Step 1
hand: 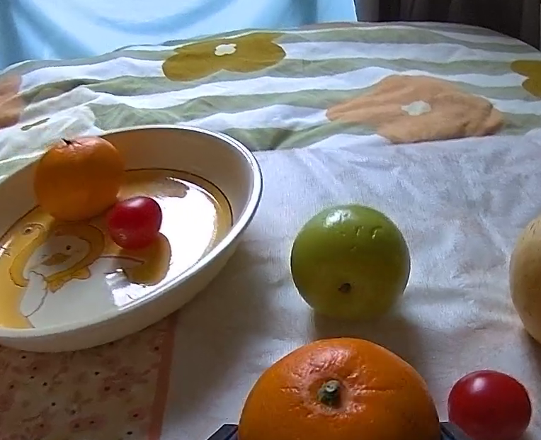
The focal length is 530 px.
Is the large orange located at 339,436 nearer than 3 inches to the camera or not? no
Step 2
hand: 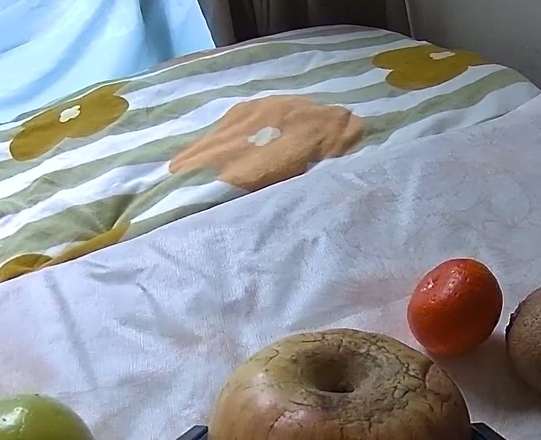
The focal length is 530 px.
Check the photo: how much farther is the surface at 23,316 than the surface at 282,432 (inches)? 6.2 inches
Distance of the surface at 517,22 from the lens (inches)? 38.8 inches
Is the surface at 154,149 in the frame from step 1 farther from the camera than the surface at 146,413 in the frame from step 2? yes
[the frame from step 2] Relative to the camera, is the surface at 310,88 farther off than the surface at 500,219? yes
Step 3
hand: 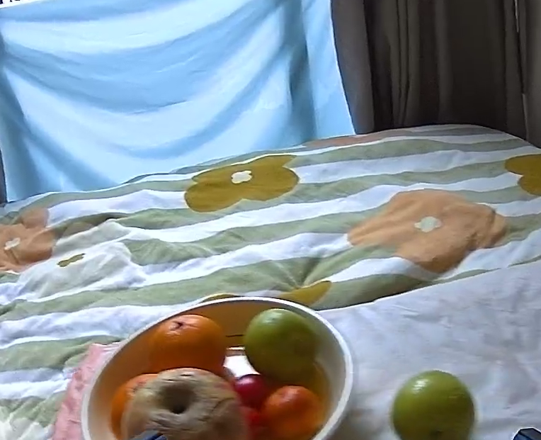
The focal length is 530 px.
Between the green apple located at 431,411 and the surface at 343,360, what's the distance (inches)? 3.4 inches
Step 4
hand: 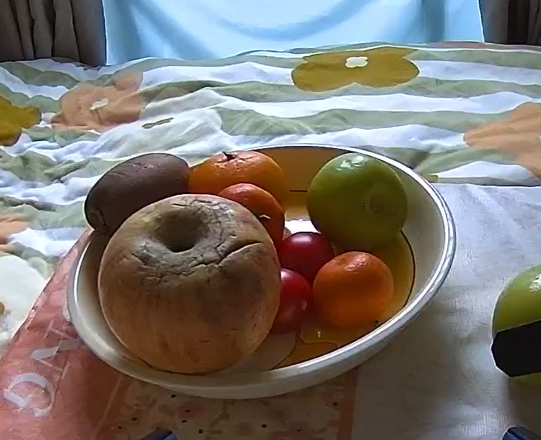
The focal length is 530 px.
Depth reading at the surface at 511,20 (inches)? 52.8 inches
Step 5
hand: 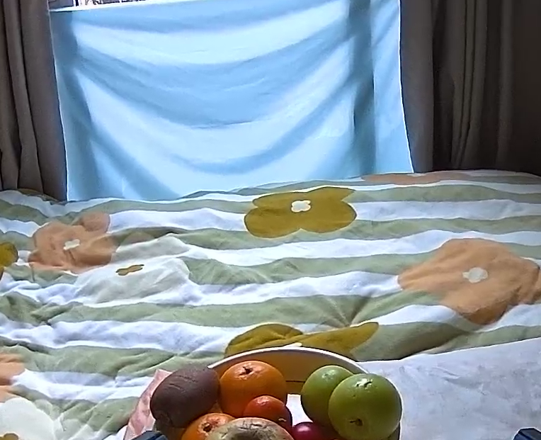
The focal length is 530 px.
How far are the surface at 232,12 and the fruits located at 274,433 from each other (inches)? 58.1 inches
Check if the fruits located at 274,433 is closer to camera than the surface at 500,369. yes
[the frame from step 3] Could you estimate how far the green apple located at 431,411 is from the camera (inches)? 11.2 inches
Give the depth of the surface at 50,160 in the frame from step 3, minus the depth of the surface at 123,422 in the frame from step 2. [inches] 56.4 inches
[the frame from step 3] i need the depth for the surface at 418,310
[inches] 17.2 inches
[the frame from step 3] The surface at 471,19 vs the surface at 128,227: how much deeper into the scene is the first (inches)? 13.5 inches
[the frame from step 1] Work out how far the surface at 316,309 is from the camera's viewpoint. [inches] 9.3 inches
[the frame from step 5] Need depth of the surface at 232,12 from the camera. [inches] 61.6 inches
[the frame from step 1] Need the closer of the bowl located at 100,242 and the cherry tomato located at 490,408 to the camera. the cherry tomato
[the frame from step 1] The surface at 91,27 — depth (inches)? 59.1 inches
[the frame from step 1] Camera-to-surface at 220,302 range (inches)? 10.4 inches
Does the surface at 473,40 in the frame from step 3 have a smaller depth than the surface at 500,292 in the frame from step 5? no
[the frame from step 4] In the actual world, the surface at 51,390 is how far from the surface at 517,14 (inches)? 59.6 inches
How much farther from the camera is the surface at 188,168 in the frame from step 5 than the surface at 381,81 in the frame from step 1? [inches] 30.7 inches
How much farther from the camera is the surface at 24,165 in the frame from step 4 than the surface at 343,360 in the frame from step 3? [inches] 24.7 inches
